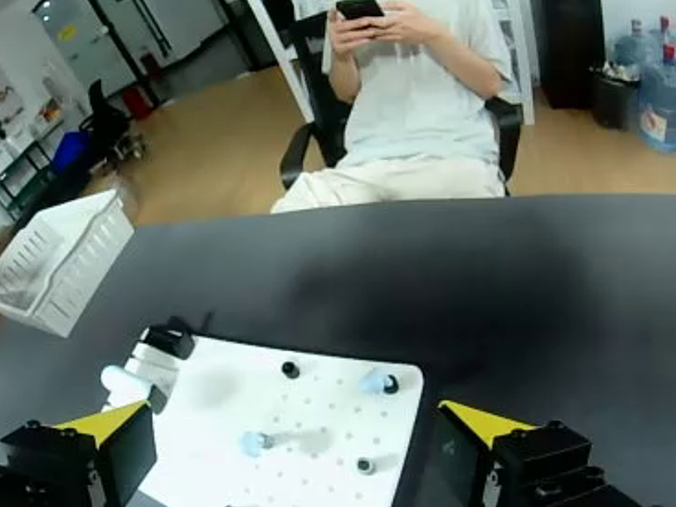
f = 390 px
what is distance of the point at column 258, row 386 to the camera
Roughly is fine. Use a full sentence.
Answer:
The point at column 258, row 386 lies at roughly 0.30 m from the camera.
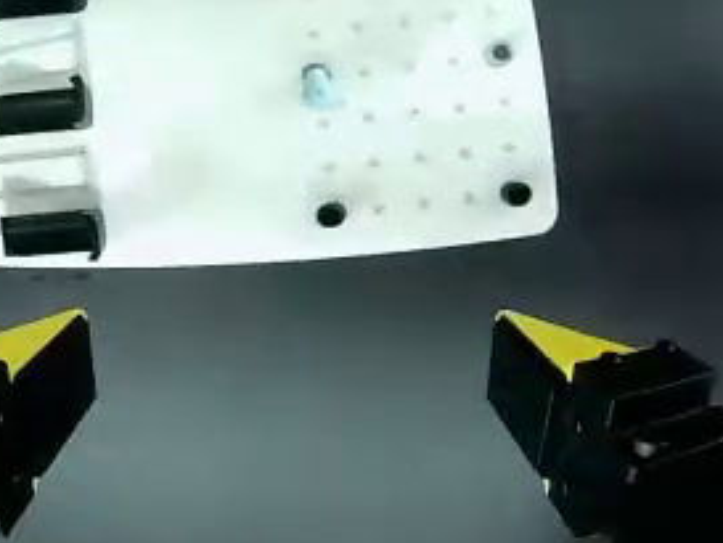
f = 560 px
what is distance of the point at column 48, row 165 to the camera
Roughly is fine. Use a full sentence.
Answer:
The point at column 48, row 165 lies at roughly 0.25 m from the camera.
